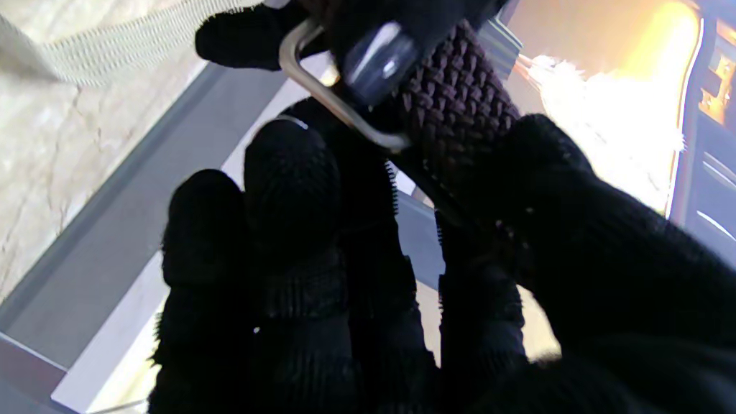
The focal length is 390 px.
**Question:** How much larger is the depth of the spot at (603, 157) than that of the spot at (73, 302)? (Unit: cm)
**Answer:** Looks like 19.5 centimeters.

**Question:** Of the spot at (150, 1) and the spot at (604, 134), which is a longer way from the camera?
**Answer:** It's the spot at (604, 134).

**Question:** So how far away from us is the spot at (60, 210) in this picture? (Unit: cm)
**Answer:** The camera is 35.6 centimeters from the spot at (60, 210).

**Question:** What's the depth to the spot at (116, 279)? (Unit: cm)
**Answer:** About 38.0 centimeters from the camera.

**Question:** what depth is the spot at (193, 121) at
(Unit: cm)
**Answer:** Around 44.5 centimeters.

